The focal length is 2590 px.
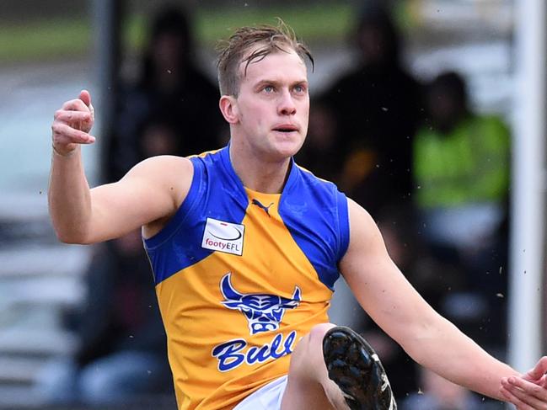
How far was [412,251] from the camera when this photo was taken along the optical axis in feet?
53.9

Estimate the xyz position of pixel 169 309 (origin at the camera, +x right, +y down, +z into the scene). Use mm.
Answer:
(-383, 386, 9586)

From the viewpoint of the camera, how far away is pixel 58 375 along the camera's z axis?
18453 mm

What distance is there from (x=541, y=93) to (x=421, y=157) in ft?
4.60

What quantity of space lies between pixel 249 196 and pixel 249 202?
3 centimetres

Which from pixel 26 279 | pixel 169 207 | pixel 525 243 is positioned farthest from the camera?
pixel 26 279

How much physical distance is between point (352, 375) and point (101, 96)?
10.3m

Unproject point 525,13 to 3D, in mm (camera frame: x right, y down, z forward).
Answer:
(1562, -1186, 16078)

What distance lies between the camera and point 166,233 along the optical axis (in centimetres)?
936

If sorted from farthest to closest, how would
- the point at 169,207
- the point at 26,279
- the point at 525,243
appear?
the point at 26,279 → the point at 525,243 → the point at 169,207

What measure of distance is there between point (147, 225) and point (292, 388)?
0.95m

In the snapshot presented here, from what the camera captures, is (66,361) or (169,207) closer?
(169,207)

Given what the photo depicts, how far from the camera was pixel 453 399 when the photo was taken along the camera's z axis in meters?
16.1

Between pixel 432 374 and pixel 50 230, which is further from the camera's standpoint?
pixel 50 230

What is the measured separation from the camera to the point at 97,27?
1886 centimetres

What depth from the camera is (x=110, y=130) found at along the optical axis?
58.9 ft

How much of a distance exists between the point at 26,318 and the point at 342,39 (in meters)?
3.35

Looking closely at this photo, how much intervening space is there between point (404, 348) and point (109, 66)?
8934 millimetres

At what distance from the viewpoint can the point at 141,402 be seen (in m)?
17.6

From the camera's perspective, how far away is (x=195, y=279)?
9.41 m

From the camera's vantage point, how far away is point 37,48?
2331cm

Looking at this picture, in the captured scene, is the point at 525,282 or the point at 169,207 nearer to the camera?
the point at 169,207

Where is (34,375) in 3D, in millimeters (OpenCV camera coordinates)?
(-1756, 1255, 19031)
